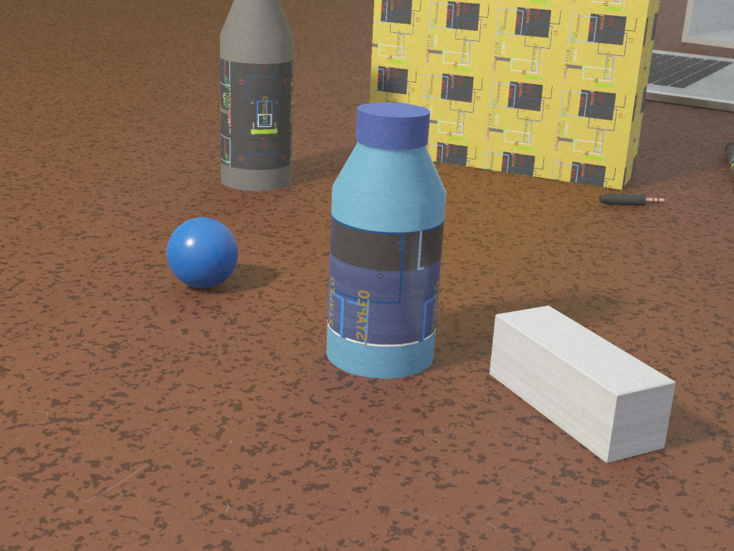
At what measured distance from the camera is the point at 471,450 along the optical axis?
0.37m

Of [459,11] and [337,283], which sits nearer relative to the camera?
[337,283]

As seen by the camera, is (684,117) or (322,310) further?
(684,117)

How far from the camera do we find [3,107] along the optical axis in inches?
35.02

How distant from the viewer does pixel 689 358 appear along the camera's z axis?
45.1 cm

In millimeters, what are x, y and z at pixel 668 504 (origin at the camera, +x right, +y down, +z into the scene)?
(105, 79, 338)

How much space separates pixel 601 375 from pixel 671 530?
0.06 m

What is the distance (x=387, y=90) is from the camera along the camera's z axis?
30.34 inches

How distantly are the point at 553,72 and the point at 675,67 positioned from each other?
0.59m

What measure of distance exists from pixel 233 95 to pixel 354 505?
0.39 meters

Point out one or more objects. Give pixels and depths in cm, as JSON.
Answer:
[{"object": "bottle", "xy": [385, 247], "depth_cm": 39.6}, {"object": "block", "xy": [582, 382], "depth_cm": 36.8}]

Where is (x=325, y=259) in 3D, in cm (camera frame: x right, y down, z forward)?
(-2.4, -0.9, 55.3)

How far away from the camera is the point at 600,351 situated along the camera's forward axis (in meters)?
0.39

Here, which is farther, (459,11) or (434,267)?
(459,11)

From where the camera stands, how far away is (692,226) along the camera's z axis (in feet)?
2.12

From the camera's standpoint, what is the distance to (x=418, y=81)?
2.486ft

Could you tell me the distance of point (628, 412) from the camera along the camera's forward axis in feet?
1.17

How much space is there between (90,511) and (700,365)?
275mm
